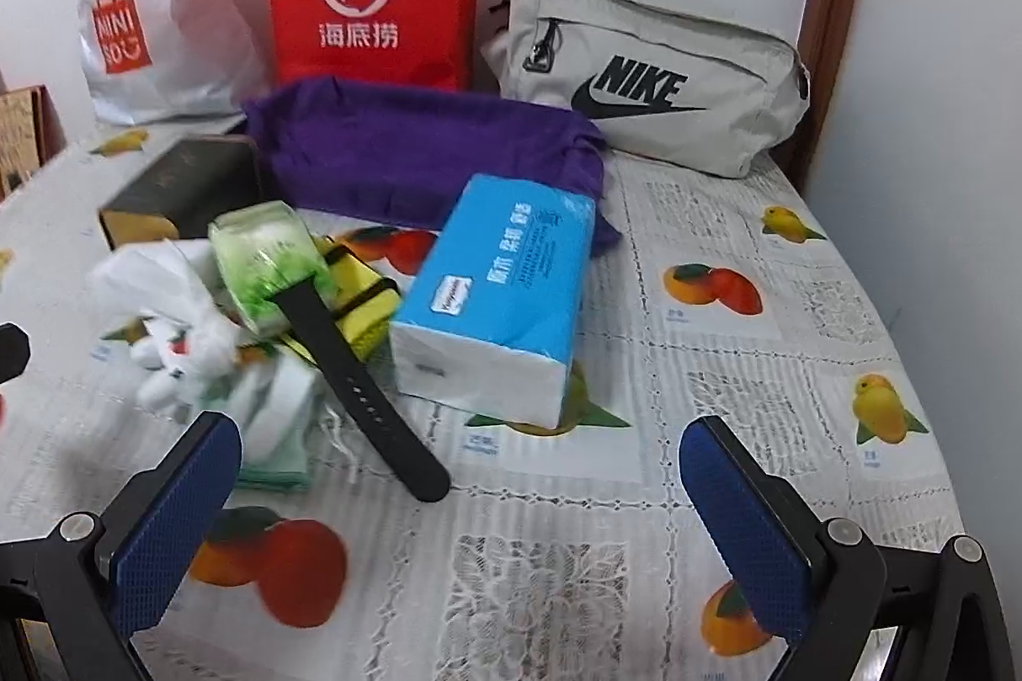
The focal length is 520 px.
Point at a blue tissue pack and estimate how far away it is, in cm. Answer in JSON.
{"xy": [484, 325], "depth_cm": 24.4}
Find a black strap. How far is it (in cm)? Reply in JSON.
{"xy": [348, 378], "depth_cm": 25.6}
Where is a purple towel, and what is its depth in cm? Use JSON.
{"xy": [386, 153], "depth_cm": 49.1}
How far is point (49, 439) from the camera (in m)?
0.222
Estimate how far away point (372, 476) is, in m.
0.236
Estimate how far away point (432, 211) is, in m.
0.392
